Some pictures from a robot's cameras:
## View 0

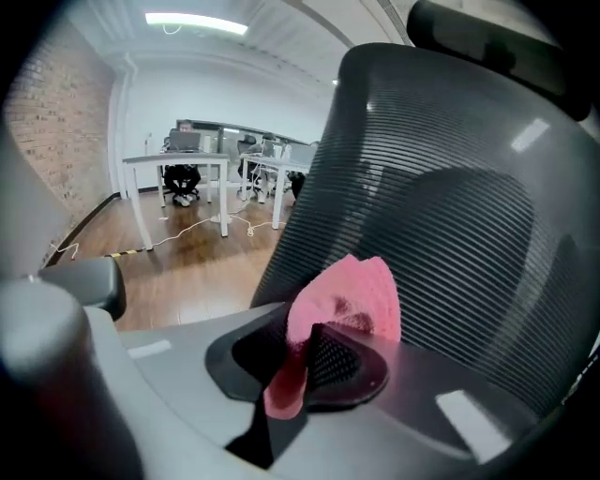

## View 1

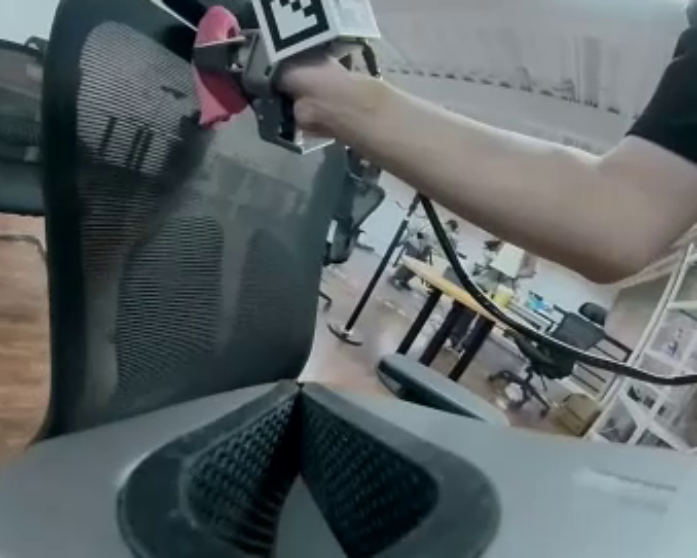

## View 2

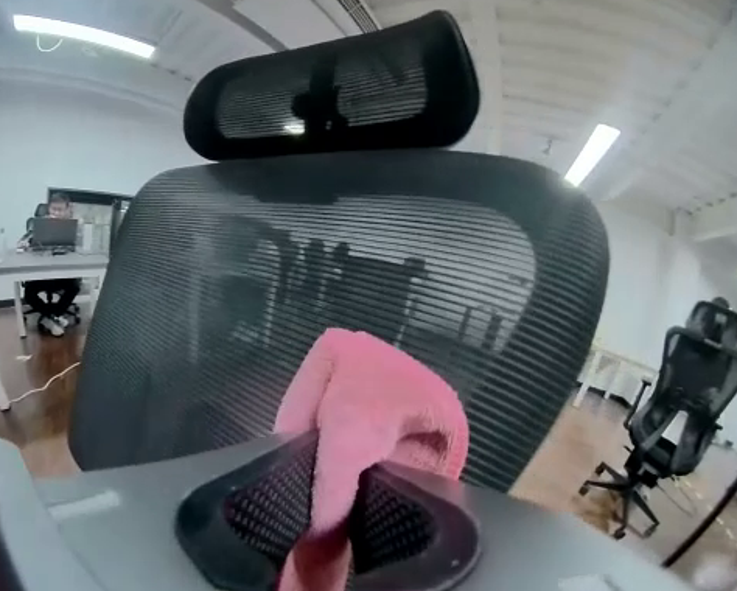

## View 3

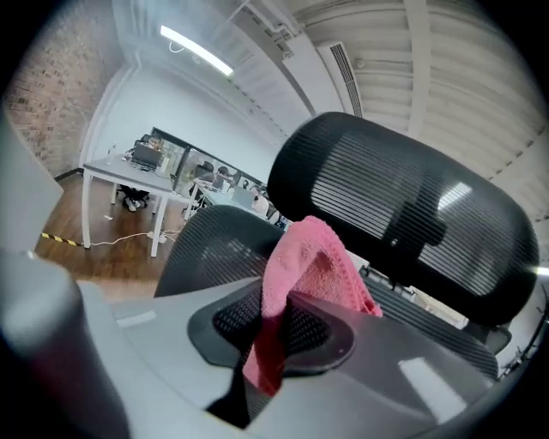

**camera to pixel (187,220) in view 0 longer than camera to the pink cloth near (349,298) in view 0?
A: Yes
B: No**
A

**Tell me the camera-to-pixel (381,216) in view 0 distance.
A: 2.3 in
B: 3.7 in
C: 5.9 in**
B

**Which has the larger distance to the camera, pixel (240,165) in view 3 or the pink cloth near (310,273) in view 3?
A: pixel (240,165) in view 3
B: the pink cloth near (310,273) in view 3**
A

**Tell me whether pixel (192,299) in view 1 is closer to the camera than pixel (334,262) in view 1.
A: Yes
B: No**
A

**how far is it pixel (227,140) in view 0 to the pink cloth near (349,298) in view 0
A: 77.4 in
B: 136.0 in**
B

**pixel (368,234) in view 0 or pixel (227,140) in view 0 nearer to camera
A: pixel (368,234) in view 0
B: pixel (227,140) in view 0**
A

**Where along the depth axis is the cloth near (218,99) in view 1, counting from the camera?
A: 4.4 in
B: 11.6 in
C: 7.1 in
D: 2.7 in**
B

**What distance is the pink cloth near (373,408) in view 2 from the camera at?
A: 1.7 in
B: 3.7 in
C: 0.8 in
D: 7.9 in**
B

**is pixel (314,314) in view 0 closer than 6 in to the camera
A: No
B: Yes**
B

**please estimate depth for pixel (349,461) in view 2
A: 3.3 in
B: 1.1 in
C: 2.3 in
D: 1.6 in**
A

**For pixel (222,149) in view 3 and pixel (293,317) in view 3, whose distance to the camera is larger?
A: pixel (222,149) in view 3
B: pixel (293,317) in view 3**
A

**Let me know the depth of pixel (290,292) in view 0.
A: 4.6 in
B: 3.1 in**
A

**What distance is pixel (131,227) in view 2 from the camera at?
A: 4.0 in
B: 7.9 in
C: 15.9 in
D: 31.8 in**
B

